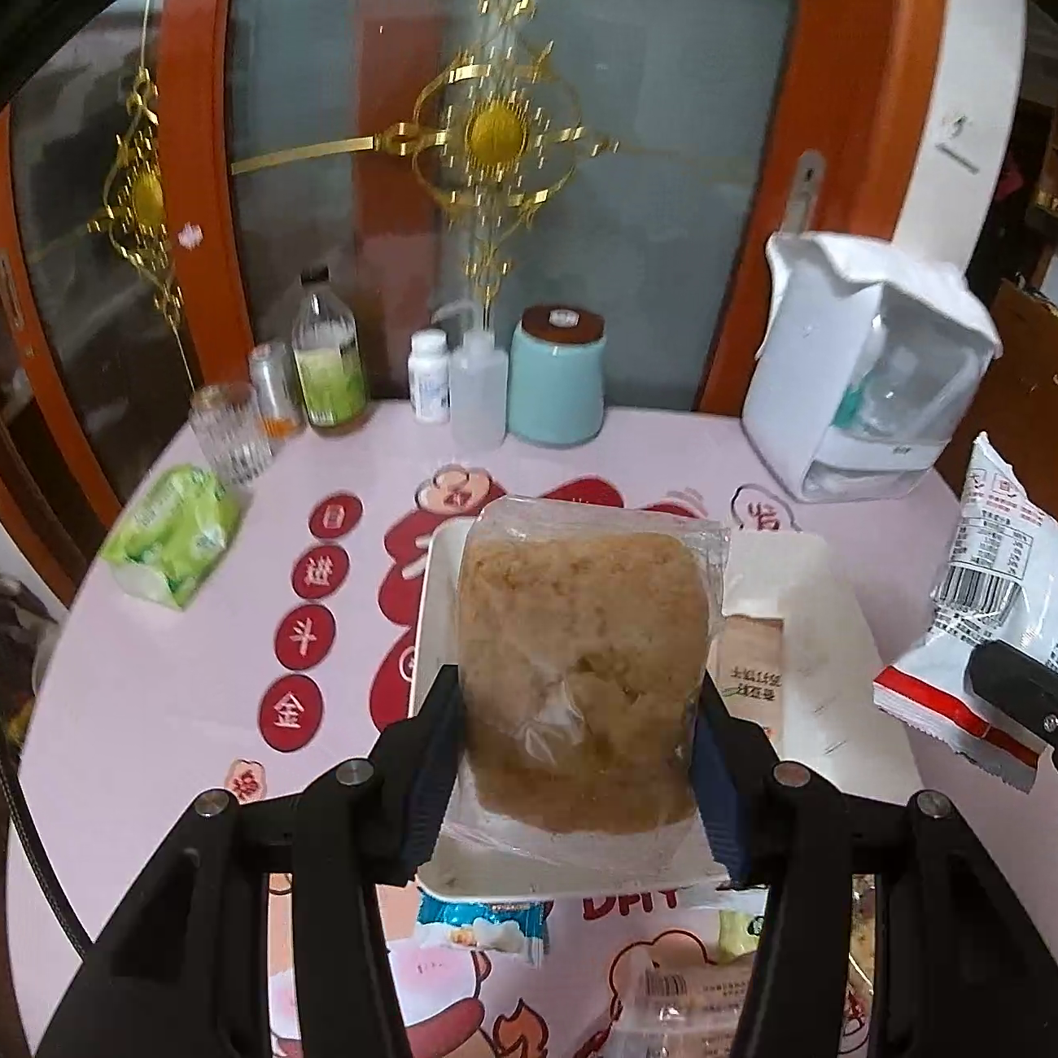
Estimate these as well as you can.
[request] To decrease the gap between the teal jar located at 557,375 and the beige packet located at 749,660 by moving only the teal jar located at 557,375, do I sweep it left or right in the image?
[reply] right
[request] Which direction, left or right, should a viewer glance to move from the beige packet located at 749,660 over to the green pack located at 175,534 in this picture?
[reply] left
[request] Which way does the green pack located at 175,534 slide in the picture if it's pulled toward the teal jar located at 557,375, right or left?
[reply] right
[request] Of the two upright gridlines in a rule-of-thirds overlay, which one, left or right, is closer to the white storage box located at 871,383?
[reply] right
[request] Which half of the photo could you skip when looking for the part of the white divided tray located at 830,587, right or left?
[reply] left
